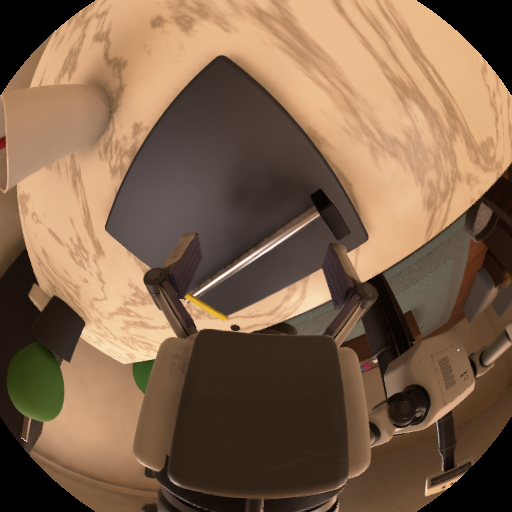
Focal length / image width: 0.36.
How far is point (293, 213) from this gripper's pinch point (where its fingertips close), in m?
0.051

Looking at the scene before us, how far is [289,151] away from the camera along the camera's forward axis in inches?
4.93

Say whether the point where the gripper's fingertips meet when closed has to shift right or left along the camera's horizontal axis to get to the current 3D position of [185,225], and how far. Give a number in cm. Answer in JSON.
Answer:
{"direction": "left", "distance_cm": 7.7}

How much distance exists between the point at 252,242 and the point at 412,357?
55.7cm

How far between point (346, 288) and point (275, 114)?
0.131 metres

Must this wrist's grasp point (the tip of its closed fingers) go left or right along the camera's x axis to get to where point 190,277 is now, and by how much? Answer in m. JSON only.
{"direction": "left", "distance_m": 0.051}

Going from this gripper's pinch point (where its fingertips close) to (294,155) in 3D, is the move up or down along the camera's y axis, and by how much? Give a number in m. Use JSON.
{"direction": "up", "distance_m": 0.075}

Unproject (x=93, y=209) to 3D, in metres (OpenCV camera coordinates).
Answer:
(-0.227, -0.065, 0.177)

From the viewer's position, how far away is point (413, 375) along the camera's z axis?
0.286m

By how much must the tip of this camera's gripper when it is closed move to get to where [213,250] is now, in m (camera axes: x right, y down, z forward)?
(-0.051, -0.001, 0.056)

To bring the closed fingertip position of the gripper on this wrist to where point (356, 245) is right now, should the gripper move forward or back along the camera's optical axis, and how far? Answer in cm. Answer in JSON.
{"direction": "forward", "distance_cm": 4.1}

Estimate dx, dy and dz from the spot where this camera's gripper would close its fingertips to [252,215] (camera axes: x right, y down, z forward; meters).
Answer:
(-0.009, -0.032, 0.028)

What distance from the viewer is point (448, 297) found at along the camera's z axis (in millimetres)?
1789

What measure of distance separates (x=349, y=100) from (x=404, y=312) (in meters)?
2.963

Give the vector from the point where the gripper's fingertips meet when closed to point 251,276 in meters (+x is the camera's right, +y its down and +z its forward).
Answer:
(-0.011, 0.029, 0.078)

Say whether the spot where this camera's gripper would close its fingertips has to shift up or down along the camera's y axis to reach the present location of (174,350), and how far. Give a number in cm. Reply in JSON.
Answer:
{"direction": "down", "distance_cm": 3.5}

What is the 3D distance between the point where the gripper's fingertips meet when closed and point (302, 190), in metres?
0.063

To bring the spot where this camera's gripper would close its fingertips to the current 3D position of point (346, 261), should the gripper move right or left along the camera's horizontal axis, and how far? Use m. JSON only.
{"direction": "right", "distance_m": 0.054}

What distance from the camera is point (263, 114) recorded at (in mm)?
107

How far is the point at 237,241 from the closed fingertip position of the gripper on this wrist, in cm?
5.4
